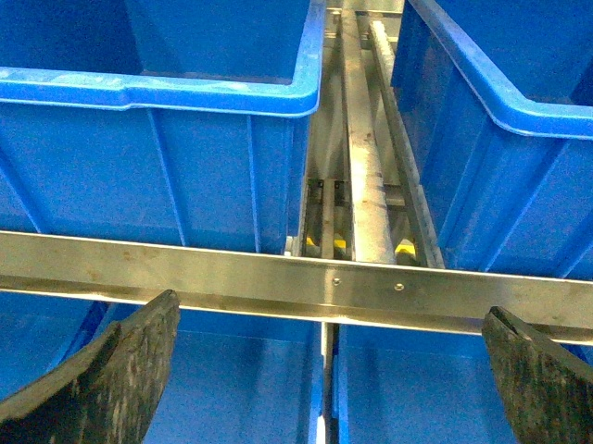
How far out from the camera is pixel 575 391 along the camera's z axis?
0.243 feet

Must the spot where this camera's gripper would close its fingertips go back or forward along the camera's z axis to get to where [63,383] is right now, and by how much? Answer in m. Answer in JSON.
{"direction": "back", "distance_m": 0.033}

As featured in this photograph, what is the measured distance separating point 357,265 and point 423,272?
55 millimetres

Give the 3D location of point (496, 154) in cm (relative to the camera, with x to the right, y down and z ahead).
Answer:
(13.7, -4.9, 25.2)

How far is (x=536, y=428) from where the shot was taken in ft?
0.28

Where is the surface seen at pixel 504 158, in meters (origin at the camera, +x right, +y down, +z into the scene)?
(0.140, -0.046, 0.247)

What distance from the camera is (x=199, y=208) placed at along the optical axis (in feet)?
0.99

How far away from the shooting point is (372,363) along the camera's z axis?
0.84m

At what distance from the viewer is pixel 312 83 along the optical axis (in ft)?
0.77

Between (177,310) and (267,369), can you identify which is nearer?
(177,310)

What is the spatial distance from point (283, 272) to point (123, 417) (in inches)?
9.19

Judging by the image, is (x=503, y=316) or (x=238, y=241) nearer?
(x=503, y=316)

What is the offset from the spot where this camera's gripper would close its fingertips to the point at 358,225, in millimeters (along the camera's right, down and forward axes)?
(47, -23, 232)

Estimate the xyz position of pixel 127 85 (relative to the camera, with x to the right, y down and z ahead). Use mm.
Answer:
(-102, -86, 222)

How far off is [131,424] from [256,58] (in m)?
0.64

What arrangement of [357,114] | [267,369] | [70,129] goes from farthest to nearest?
[267,369], [357,114], [70,129]

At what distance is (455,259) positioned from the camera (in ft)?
1.07

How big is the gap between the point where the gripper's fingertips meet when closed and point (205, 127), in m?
0.18

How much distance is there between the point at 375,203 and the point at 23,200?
0.31 m

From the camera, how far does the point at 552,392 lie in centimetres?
7.9

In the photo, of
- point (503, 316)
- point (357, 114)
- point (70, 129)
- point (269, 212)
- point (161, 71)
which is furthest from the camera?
point (161, 71)

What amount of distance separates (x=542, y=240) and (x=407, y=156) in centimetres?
20.3

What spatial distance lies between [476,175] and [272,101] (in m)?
0.17

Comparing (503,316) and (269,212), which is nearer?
(503,316)

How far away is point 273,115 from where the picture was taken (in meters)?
0.23

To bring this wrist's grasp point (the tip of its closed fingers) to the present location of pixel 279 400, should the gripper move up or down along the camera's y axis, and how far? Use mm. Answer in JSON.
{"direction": "down", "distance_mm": 346}

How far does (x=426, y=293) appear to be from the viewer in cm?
31.2
